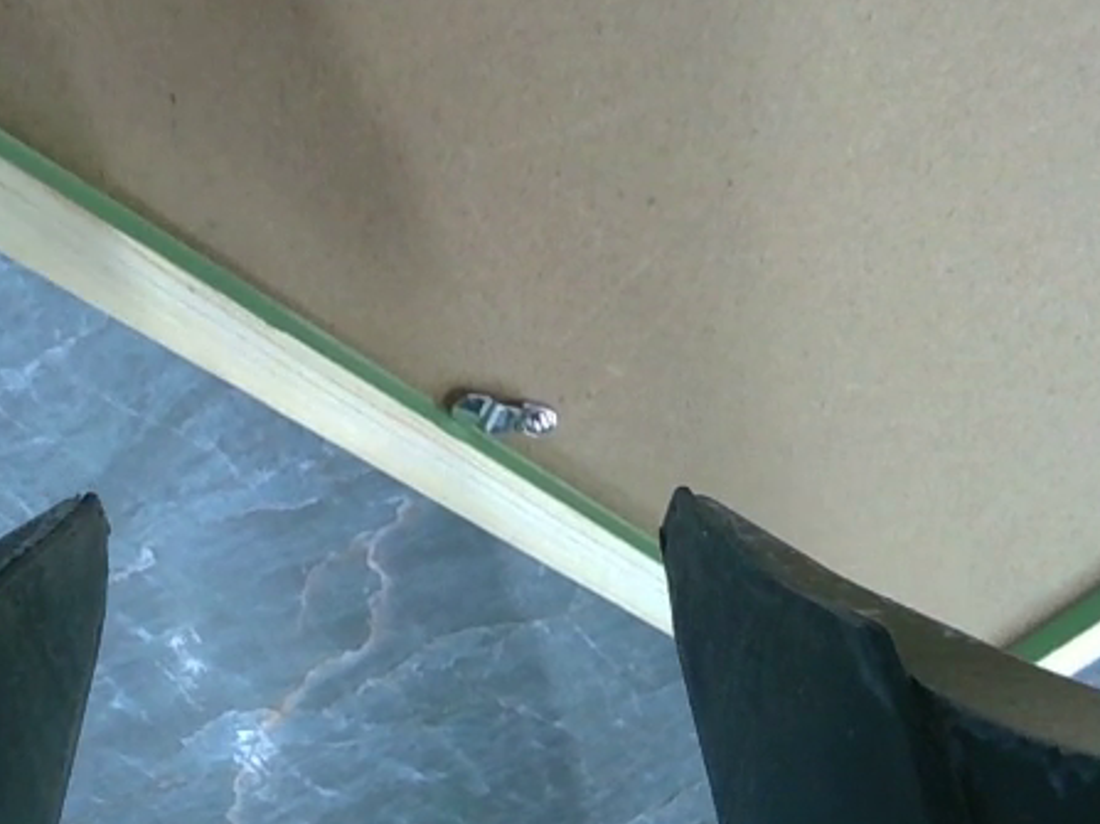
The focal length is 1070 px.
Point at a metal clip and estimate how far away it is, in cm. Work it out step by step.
Location: (503, 416)
Endpoints: (450, 408), (555, 426)
Apparent size = sqrt((555 - 450)^2 + (426 - 408)^2) = 107 px
Real size: about 2.4 cm
Depth = focal length * real size / apparent size = 1070 * 2.4 / 107 = 24.0 cm
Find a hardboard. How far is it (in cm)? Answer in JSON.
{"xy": [830, 131], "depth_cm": 20.1}
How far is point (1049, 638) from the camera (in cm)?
28.9
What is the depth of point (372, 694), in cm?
28.2
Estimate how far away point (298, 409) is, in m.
0.216
